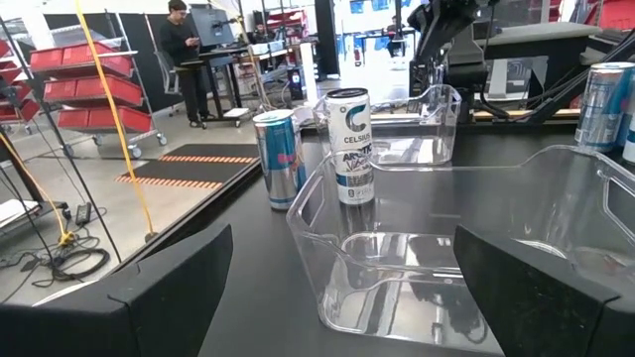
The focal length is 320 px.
**Question:** Still short of the white can @ <351, 144> after the jaws advance 60cm straight ahead?
**Answer:** No.

**Question:** Which way is the white can @ <351, 144> from the gripper, left or right?
**Answer:** I'd say right.

